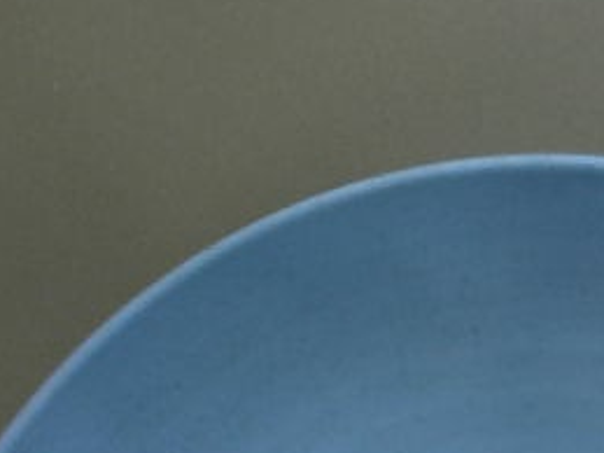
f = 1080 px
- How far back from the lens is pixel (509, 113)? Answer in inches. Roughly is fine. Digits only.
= 8
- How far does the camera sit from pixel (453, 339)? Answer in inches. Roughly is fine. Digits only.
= 8
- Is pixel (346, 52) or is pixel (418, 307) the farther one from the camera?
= pixel (346, 52)
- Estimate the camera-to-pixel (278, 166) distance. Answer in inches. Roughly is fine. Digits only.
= 9
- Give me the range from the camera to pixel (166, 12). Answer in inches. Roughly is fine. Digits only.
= 9
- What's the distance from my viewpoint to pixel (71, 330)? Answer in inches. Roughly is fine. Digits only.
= 9
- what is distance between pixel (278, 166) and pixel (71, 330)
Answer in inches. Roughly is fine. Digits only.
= 2
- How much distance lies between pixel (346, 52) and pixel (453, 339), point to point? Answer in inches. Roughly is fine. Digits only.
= 3
